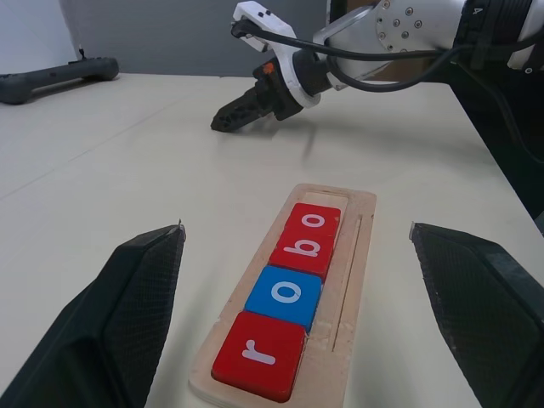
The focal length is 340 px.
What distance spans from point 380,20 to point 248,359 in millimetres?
291

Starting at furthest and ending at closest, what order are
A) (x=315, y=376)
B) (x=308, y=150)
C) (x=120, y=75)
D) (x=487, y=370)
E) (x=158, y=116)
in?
(x=120, y=75) → (x=158, y=116) → (x=308, y=150) → (x=315, y=376) → (x=487, y=370)

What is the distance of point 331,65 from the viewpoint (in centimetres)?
31.8

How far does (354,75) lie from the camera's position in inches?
12.76

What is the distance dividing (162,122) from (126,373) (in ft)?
1.368

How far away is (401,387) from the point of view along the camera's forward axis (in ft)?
0.462

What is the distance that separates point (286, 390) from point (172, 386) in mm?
51

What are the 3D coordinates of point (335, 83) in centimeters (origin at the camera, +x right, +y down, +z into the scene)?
(6.1, -12.1, 33.8)

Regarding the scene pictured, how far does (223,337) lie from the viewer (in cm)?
15.3

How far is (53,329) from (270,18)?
0.341 meters

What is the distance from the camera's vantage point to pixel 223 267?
20.6 cm

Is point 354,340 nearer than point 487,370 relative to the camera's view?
No

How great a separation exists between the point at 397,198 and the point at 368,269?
91mm

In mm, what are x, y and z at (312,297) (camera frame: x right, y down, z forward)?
(19, 45, 167)

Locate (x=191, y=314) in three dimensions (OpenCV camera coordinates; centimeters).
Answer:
(-4.3, 5.7, 17.6)

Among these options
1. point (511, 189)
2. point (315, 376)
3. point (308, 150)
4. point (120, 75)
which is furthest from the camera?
point (120, 75)

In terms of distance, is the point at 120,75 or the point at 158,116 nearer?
the point at 158,116

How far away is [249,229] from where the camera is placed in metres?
0.238

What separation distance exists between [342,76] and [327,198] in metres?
0.131

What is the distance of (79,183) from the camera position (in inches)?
12.00

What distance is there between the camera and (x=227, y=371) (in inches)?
5.33

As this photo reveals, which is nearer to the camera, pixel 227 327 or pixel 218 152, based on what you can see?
pixel 227 327

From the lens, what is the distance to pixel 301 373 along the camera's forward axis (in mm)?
138
